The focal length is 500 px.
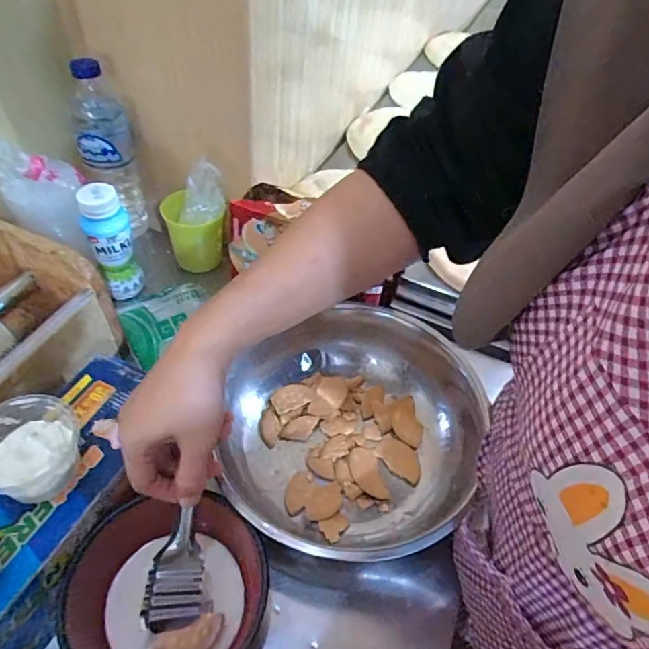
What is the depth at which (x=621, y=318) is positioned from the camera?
0.167 m

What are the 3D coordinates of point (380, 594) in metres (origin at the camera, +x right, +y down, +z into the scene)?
(0.049, 0.235, 0.436)

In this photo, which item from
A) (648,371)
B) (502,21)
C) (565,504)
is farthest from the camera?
(502,21)

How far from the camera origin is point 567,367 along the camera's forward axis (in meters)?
0.201

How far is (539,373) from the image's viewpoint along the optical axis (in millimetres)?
228

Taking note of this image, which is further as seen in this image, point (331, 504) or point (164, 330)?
point (164, 330)

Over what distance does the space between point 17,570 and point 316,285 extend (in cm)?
28.0

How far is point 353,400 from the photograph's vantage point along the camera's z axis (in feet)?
1.811

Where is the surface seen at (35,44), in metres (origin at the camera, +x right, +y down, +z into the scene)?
(-0.300, -0.291, 0.520)

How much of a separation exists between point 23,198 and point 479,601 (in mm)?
588

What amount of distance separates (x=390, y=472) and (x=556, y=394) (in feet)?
1.031

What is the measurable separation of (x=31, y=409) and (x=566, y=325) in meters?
0.369

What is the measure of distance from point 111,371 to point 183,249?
240 mm

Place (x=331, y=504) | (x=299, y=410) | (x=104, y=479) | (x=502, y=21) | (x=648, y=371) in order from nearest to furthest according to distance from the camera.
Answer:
(x=648, y=371), (x=502, y=21), (x=104, y=479), (x=331, y=504), (x=299, y=410)

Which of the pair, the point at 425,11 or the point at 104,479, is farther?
the point at 425,11

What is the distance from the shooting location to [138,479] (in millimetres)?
351

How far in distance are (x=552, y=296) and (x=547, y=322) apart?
0.013 m

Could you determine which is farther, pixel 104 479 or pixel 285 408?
pixel 285 408

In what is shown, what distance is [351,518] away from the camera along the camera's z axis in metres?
0.462

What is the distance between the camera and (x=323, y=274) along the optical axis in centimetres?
34.1

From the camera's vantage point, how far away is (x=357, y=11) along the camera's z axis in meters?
0.769

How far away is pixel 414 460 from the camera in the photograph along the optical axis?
0.504 m

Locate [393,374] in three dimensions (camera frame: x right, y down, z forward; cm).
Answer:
(7.5, 5.4, 54.2)
